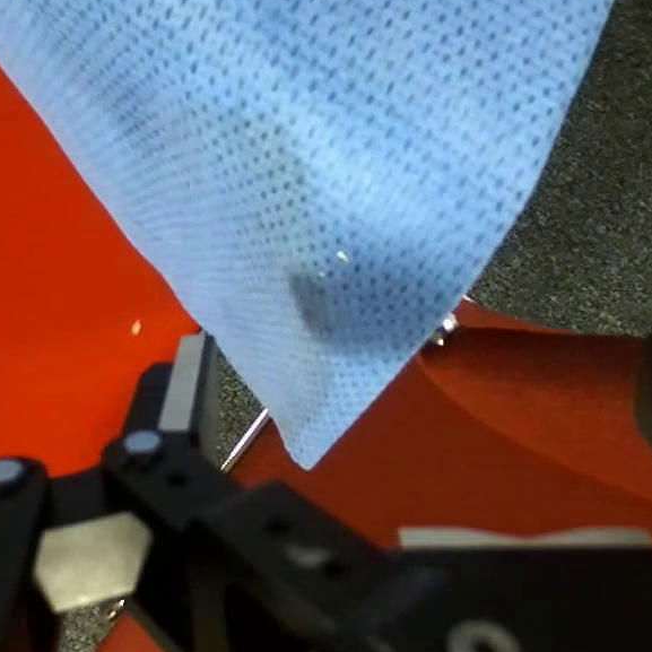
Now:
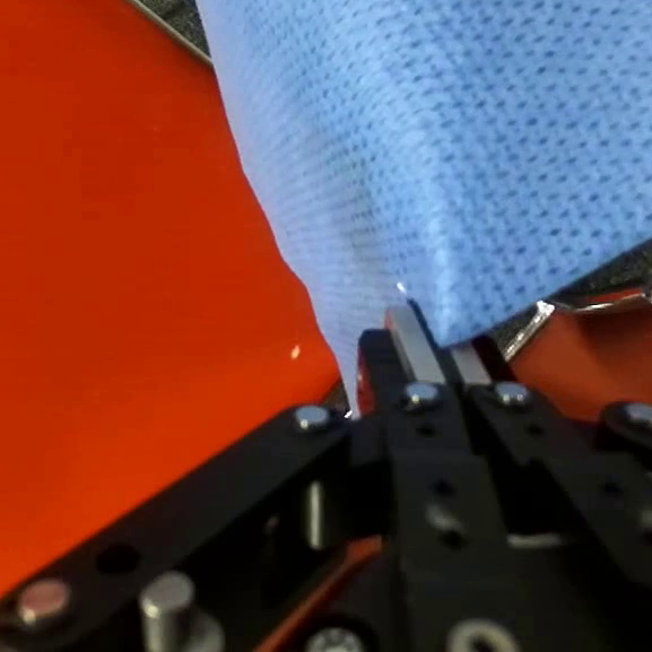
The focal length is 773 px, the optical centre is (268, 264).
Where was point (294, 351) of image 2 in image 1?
[134, 328]
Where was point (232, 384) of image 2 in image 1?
[75, 368]
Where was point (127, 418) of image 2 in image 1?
out of view
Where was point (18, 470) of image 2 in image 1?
out of view
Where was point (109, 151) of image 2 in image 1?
out of view
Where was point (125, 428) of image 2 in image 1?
out of view
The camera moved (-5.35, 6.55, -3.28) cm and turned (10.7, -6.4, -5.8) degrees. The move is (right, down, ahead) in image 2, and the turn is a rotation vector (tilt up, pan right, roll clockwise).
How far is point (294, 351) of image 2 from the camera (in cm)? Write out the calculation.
Same point in image 1: (134, 328)
Lens distortion: small
With the camera's turn undone = (134, 328) rotated by (-10.7, 6.4, 5.8) degrees = (206, 465)
Disparity in y = 465 - 351 = 114 px
Pixels from centre = 465 - 264 = 201 px
Depth = (focal length * move down - pixels from centre * move ahead) / disparity = (773 * 6.55 - 201 * (-3.28)) / 114 = (5063.15 - (-659.28)) / 114 = 5722.43 / 114 = 50.2 cm
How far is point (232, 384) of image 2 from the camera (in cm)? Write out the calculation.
Same point in image 1: (75, 368)
Lens distortion: small
With the camera's turn undone = (75, 368) rotated by (-10.7, 6.4, 5.8) degrees = (142, 500)
Disparity in y = 500 - 384 = 116 px
Pixels from centre = 500 - 264 = 236 px
Depth = (focal length * move down - pixels from centre * move ahead) / disparity = (773 * 6.55 - 236 * (-3.28)) / 116 = (5063.15 - (-774.08)) / 116 = 5837.23 / 116 = 50.3 cm
